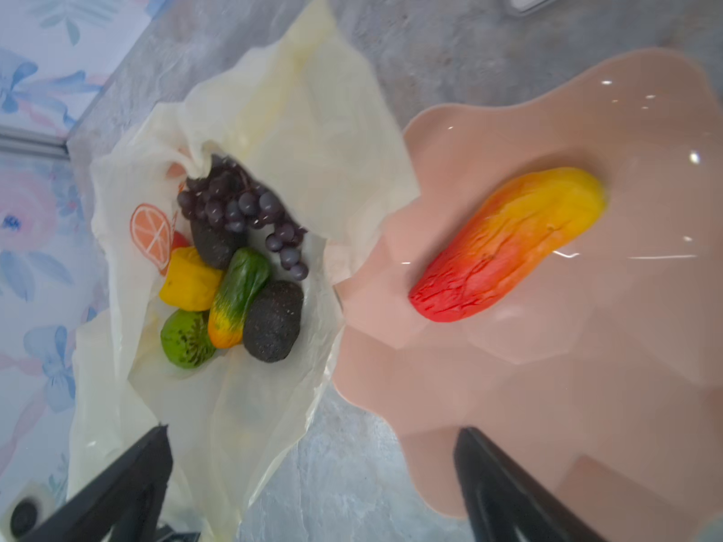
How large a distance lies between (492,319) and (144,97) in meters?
0.50

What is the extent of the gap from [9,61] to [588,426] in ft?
2.43

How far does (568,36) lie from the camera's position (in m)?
0.21

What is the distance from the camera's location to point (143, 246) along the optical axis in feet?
0.67

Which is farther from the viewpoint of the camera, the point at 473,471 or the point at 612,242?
the point at 612,242

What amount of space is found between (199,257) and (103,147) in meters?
0.32

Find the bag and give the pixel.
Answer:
[279, 118]

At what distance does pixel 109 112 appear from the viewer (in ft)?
1.37

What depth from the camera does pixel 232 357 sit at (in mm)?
342

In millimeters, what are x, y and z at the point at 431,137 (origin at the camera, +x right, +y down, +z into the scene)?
(41, -77, 195)

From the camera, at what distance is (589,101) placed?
0.17 m

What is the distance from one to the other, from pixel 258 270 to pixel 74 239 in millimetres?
523

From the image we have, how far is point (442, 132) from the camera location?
19.4cm

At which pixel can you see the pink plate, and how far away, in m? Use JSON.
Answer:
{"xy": [607, 375], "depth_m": 0.216}

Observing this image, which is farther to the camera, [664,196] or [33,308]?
[33,308]

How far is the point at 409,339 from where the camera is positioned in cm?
25.8

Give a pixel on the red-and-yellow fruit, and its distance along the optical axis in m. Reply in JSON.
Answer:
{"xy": [509, 244], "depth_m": 0.190}

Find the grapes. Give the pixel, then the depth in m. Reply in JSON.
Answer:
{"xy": [245, 205], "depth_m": 0.255}

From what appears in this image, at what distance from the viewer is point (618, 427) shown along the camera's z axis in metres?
0.21

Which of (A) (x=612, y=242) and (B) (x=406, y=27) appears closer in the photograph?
(A) (x=612, y=242)

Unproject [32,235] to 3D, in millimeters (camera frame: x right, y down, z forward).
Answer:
(-601, -62, 468)
